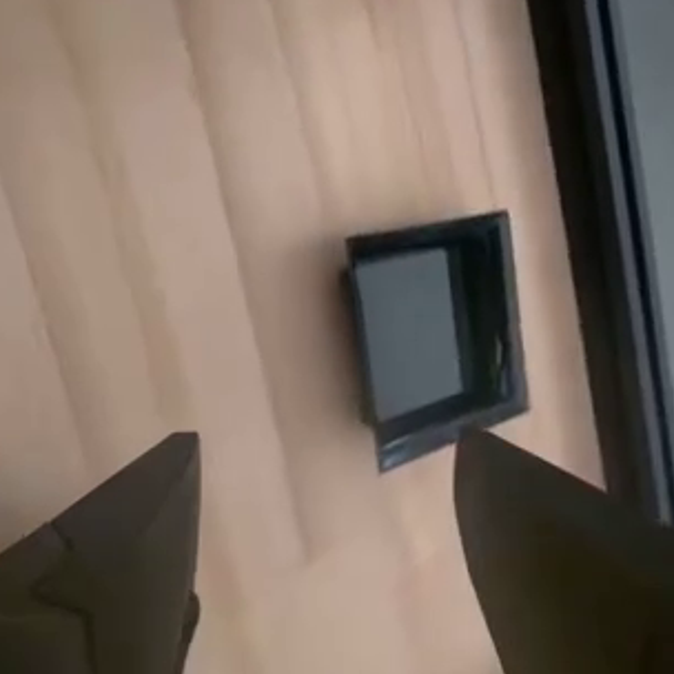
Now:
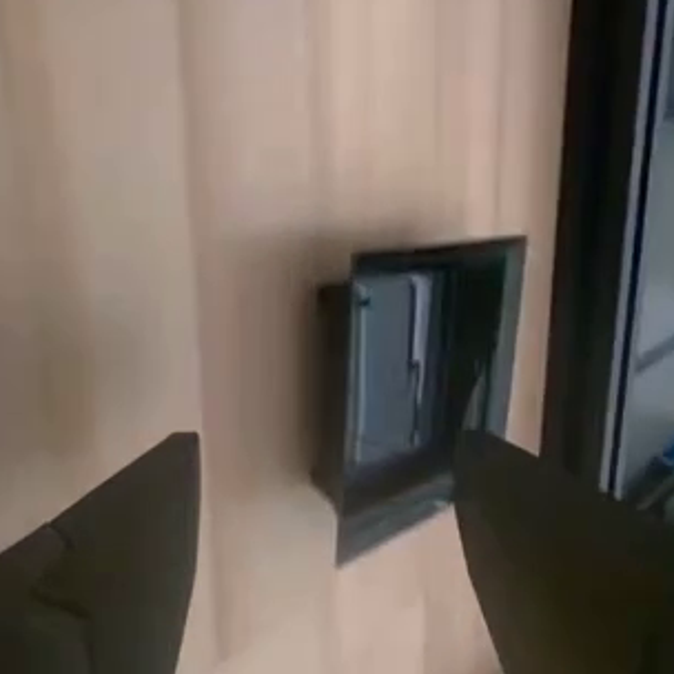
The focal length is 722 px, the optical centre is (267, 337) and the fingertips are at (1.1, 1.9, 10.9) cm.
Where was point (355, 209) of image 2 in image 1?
[359, 207]
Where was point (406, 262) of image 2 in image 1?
[406, 244]
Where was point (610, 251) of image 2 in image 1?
[607, 229]
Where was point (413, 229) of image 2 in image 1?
[414, 215]
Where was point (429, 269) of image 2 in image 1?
[425, 242]
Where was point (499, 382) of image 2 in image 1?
[514, 341]
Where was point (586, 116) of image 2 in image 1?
[563, 103]
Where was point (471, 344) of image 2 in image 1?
[483, 305]
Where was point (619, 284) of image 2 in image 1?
[623, 259]
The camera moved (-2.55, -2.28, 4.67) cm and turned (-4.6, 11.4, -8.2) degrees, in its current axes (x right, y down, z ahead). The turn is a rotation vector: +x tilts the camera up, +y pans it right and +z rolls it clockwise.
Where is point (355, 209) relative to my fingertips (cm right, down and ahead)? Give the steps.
Match in image 1: (359, 207)
Lens distortion: small
With the camera's turn undone = (359, 207) rotated by (4.6, -11.4, 8.2) degrees = (237, 152)
Shift in x = 237 − 355 = -118 px
Pixels from centre = 237 − 267 = -30 px
Depth = (focal length × move right − pixels from centre × move ahead) ÷ shift = (722 × (-2.55) − (-30) × 4.67) ÷ (-118) = (-1841.1 − (-140.1)) ÷ (-118) = -1701 ÷ (-118) = 14.4 cm
Right of the camera = (x − centre x) × depth ÷ focal length = (355 − 267) × 14.4 ÷ 722 = 1.8 cm
Down from the camera = (y − centre y) × depth ÷ focal length = (209 − 337) × 14.4 ÷ 722 = -2.6 cm
From the fingertips = (right, down, depth) − fingertips = (1.8, -2.6, 14.4) − (1.1, 1.9, 10.9) = (0.7, -4.5, 3.5) cm
Between the fingers? no
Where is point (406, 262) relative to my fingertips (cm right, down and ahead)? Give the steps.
Match in image 1: (406, 244)
Lens distortion: small
With the camera's turn undone = (406, 244) rotated by (4.6, -11.4, 8.2) degrees = (278, 197)
Shift in x = 278 − 406 = -128 px
Pixels from centre = 278 − 267 = 11 px
Depth = (focal length × move right − pixels from centre × move ahead) ÷ shift = (722 × (-2.55) − 11 × 4.67) ÷ (-128) = (-1841.1 − 51.37) ÷ (-128) = -1892.47 ÷ (-128) = 14.8 cm
Right of the camera = (x − centre x) × depth ÷ focal length = (406 − 267) × 14.8 ÷ 722 = 2.8 cm
Down from the camera = (y − centre y) × depth ÷ focal length = (262 − 337) × 14.8 ÷ 722 = -1.5 cm
From the fingertips = (right, down, depth) − fingertips = (2.8, -1.5, 14.8) − (1.1, 1.9, 10.9) = (1.7, -3.4, 3.9) cm
Between the fingers? no
